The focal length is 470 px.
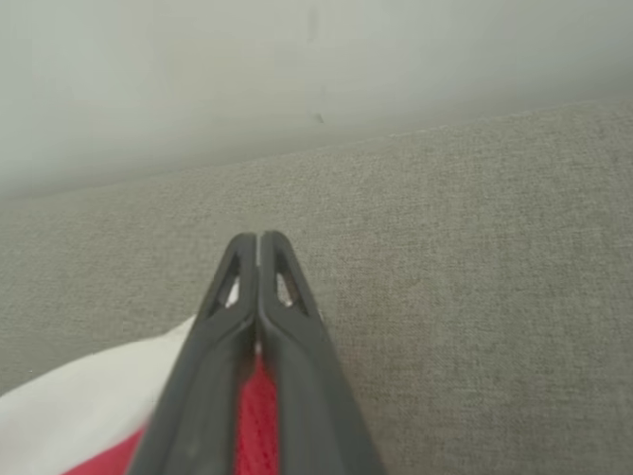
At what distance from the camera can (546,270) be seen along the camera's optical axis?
0.563ft

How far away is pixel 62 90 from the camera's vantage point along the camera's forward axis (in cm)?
39.5

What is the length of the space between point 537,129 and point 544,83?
0.469ft

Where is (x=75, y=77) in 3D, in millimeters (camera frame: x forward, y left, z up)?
(383, 209, 140)

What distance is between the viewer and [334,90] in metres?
0.364

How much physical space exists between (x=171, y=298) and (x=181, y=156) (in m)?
0.250

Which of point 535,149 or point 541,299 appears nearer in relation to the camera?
point 541,299

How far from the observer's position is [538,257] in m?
0.176

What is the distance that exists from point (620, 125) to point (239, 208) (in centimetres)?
18.2

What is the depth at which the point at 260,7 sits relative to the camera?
0.316 meters

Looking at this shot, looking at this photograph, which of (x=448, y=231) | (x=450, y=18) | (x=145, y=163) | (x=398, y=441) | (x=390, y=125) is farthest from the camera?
(x=145, y=163)

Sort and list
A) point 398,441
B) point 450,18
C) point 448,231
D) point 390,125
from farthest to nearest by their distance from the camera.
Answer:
point 390,125 > point 450,18 > point 448,231 > point 398,441

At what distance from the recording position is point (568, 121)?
218 millimetres

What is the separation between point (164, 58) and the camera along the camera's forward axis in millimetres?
357

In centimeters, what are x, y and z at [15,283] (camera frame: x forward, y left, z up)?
(28.5, 19.6, -3.0)

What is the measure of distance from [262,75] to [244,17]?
0.047 m

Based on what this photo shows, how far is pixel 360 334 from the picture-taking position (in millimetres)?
179

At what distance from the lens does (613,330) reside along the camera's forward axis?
0.495ft

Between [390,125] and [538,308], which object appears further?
[390,125]

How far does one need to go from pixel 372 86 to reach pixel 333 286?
21.2 centimetres

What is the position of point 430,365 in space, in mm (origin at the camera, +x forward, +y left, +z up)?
(162, -39, -44)

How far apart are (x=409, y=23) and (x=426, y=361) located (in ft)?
0.789

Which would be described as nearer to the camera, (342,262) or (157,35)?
(342,262)
